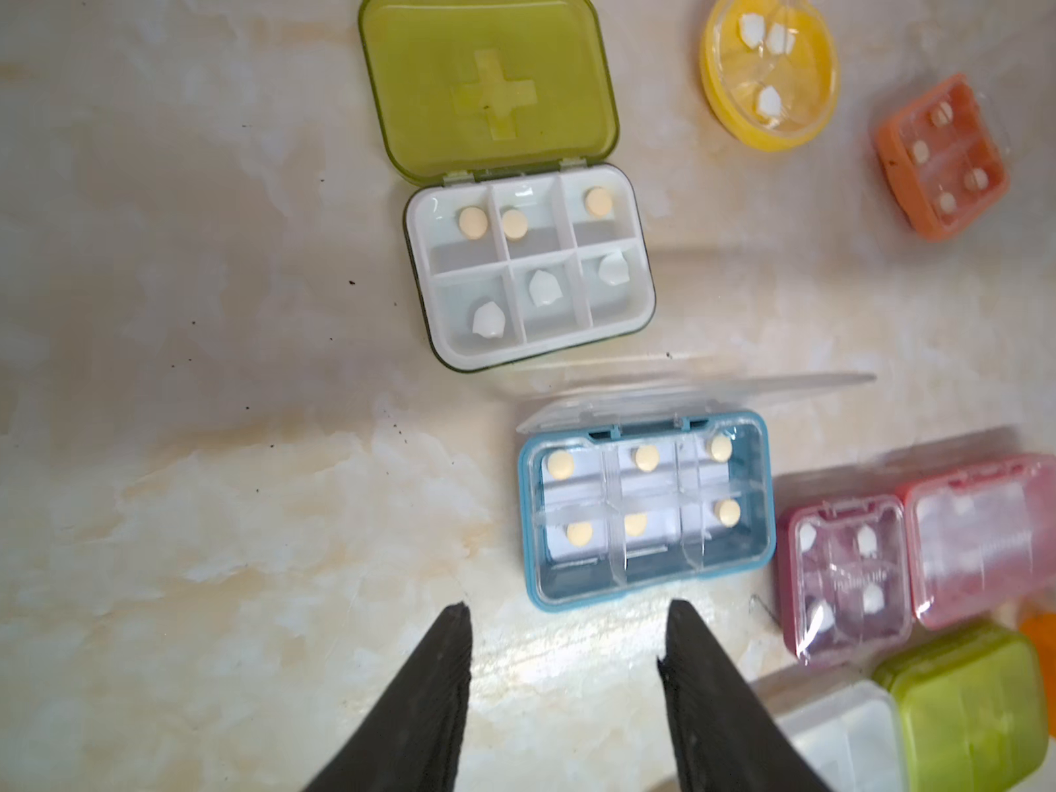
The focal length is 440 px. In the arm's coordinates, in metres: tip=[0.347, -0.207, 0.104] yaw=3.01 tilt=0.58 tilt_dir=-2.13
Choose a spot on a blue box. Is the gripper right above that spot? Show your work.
Blue box: at (644, 507)
Spot straight below the gripper: (500, 528)
Gap right in the image: about 0.063 m
Gap up in the image: about 0.005 m
Image right, in the arm's axes = (cos(yaw), sin(yaw)) = (cos(3.01), sin(3.01)) = (-0.991, 0.131)
Image up, in the arm's axes = (-sin(yaw), cos(yaw)) = (-0.131, -0.991)
Move = gap right * image right + gap up * image up = 0.063 * (-0.991, 0.131) + 0.005 * (-0.131, -0.991) = (-0.063, 0.003) m
Goal = tip + move = (0.347, -0.207) + (-0.063, 0.003) = (0.284, -0.204) m
Distance to move = sqrt((-0.063)^2 + 0.003^2) = 0.063 m
Lined up (within 0.02 m)? 0.063 >= 0.02, so no
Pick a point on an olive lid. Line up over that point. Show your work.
Olive lid: at (494, 132)
Spot straight below the gripper: (500, 528)
Gap right in the image: about -0.004 m
Gap up in the image: about 0.154 m
Image right, in the arm's axes = (cos(yaw), sin(yaw)) = (cos(3.01), sin(3.01)) = (-0.991, 0.131)
Image up, in the arm's axes = (-sin(yaw), cos(yaw)) = (-0.131, -0.991)
Move = gap right * image right + gap up * image up = -0.004 * (-0.991, 0.131) + 0.154 * (-0.131, -0.991) = (-0.016, -0.153) m
Goal = tip + move = (0.347, -0.207) + (-0.016, -0.153) = (0.331, -0.360) m
Distance to move = sqrt((-0.016)^2 + (-0.153)^2) = 0.154 m
Lined up before moving (within 0.02 m)? 0.154 >= 0.02, so no
